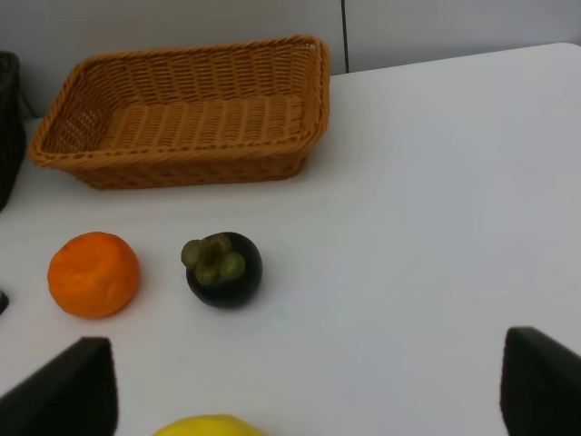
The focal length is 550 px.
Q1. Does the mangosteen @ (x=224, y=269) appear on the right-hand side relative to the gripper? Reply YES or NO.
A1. NO

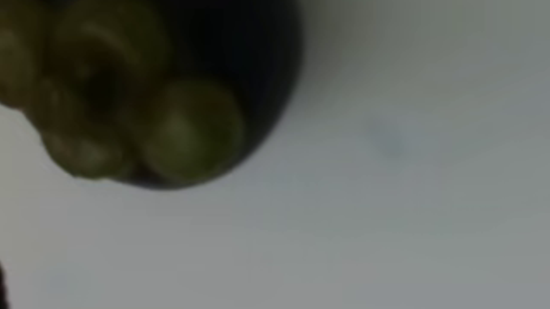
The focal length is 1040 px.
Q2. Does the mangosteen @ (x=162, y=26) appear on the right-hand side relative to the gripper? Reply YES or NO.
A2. NO

